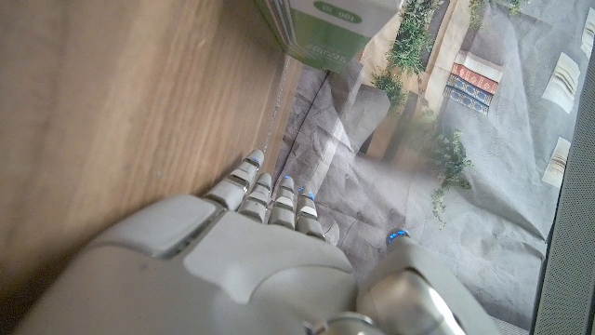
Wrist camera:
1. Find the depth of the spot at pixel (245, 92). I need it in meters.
0.155 meters
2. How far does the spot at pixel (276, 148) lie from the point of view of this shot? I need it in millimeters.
479 millimeters
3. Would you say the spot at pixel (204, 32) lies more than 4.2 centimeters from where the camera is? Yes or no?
Yes
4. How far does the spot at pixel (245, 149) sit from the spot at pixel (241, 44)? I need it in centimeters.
9.1 centimeters
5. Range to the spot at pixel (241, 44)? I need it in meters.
0.124 meters
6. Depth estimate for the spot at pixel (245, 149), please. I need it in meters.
0.199 meters
